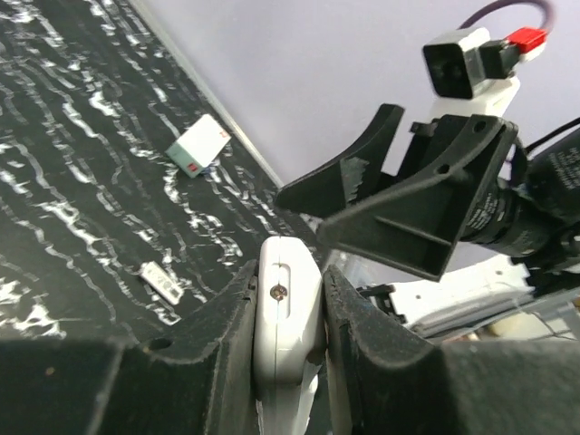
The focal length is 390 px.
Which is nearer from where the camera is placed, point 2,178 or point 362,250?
point 362,250

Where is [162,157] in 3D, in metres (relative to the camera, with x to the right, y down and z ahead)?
(-0.185, -0.088, 0.575)

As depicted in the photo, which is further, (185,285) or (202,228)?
(202,228)

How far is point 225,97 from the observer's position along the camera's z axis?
0.81 meters

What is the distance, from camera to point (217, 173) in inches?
25.73

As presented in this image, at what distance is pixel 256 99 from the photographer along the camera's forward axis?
31.14 inches

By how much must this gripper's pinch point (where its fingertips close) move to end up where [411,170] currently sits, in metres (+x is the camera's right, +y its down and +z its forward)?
(0.090, -0.054, 0.142)

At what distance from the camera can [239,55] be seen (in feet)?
2.50

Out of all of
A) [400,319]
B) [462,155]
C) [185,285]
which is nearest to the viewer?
[462,155]

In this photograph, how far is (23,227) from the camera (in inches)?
15.01

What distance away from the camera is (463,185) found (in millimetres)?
225

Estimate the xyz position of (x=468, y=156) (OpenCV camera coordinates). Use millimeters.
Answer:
(99, -34, 215)

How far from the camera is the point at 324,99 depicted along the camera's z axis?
744 mm

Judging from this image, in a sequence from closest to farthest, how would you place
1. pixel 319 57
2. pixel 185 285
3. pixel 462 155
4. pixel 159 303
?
pixel 462 155 → pixel 159 303 → pixel 185 285 → pixel 319 57

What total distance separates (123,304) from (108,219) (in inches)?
4.10

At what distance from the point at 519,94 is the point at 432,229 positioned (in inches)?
21.44

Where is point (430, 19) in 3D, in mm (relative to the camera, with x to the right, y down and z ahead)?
(227, -320, 627)

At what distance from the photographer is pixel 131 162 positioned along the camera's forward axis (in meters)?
0.53

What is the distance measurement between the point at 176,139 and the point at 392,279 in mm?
537

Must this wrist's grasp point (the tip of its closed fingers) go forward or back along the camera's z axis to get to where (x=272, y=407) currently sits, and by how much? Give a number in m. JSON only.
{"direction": "back", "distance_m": 0.040}

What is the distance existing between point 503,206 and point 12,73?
530 mm

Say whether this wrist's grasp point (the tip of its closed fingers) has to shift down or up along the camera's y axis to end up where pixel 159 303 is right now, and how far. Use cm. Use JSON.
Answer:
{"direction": "down", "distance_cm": 8.0}

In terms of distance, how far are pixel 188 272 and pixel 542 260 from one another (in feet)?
1.29

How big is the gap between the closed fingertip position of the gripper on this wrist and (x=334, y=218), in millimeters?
71

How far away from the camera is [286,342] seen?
0.10 meters

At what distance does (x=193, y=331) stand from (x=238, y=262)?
1.682 ft

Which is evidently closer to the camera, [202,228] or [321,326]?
[321,326]
